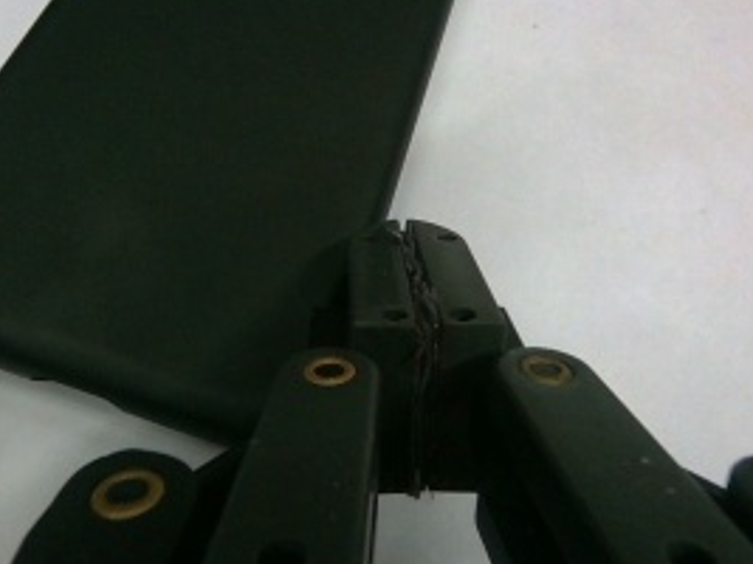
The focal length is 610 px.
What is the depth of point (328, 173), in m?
0.112
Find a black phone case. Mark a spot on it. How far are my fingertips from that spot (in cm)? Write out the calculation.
Where the fingertips would meet: pixel (396, 295), depth ≈ 11.4 cm
Black phone case: pixel (108, 252), depth ≈ 10.2 cm
Forward = object depth - fingertip depth = 10.2 - 11.4 = -1.2 cm
Right of the fingertips ≈ -4.9 cm
Down from the fingertips ≈ -0.8 cm
Distance = √(forward² + right² + down²) = √((-1.2)² + (-4.9)² + (-0.8)²) = 5.1 cm
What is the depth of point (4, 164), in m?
0.106
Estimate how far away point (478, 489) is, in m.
0.077
